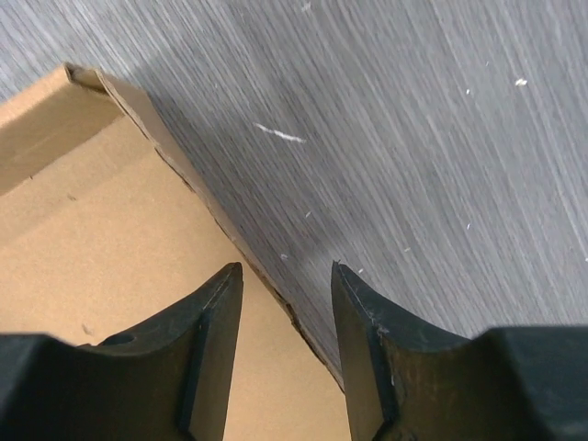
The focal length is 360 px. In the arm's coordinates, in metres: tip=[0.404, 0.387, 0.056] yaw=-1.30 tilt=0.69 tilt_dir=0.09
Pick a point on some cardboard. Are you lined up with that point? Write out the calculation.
Cardboard: pixel (108, 238)
Spot straight below the gripper: (274, 245)
Offset right in the picture ~ -0.080 m
Offset up in the picture ~ 0.007 m
Picture right, in the arm's axes = (cos(yaw), sin(yaw)) = (cos(-1.30), sin(-1.30)) = (0.267, -0.964)
Picture up, in the arm's axes = (-sin(yaw), cos(yaw)) = (0.964, 0.267)
Move = offset right * picture right + offset up * picture up = -0.080 * (0.267, -0.964) + 0.007 * (0.964, 0.267) = (-0.015, 0.079) m
Target = tip + move = (0.404, 0.387) + (-0.015, 0.079) = (0.389, 0.466) m
Length of the move = sqrt((-0.015)**2 + 0.079**2) = 0.080 m
Lined up (within 0.02 m)? 0.080 >= 0.02, so no
